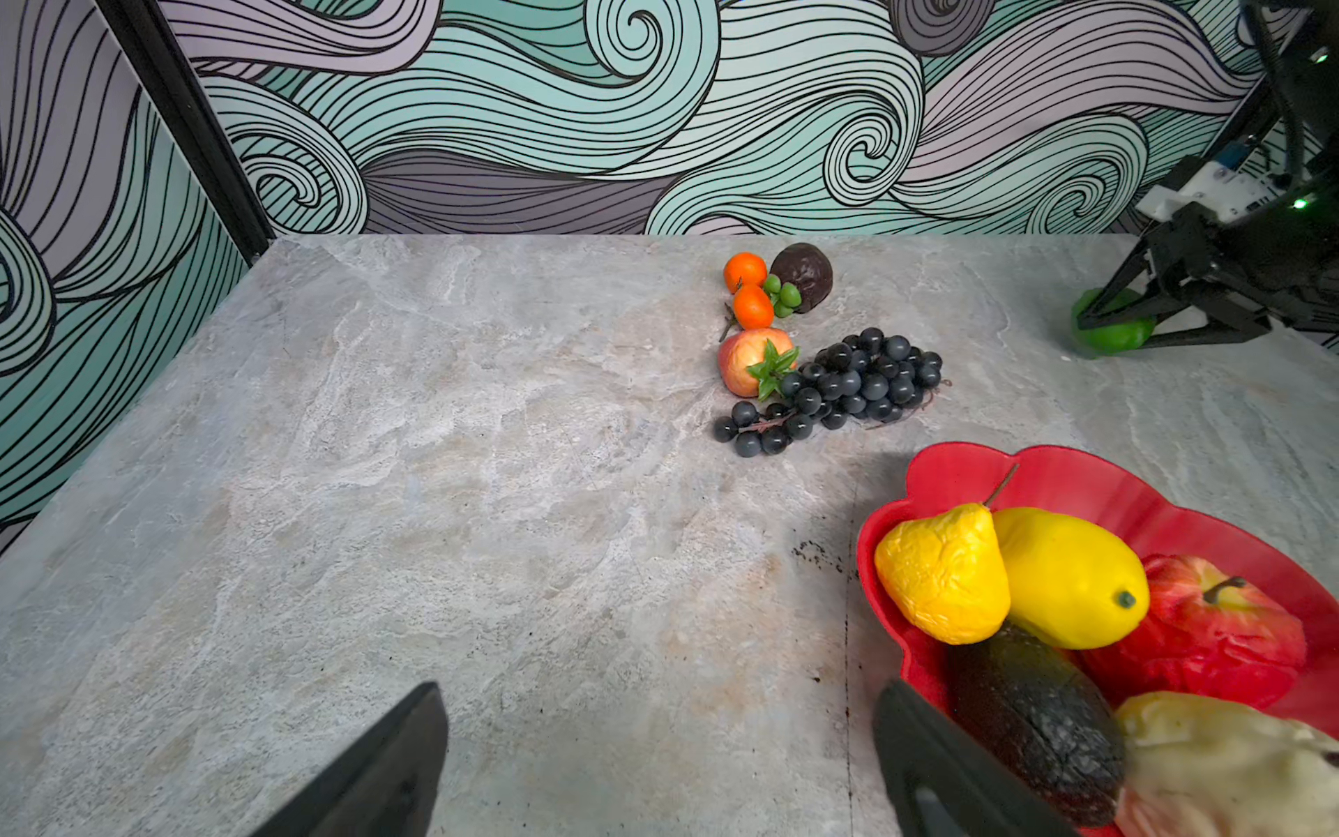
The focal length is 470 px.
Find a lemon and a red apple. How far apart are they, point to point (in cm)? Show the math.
Lemon: pixel (1076, 573), depth: about 21.6 cm
Red apple: pixel (741, 350), depth: about 35.9 cm
Difference across the image: about 17.6 cm
Depth difference = 35.9 - 21.6 = 14.3 cm
Total distance = sqrt(difference across the image^2 + depth difference^2) = sqrt(17.6^2 + 14.3^2) = 22.7 cm
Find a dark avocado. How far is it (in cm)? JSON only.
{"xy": [1029, 704], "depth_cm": 19.6}
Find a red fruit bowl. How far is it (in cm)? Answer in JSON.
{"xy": [1067, 480], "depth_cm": 29.9}
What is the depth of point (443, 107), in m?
0.494
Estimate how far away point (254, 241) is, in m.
0.531
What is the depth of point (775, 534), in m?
0.307
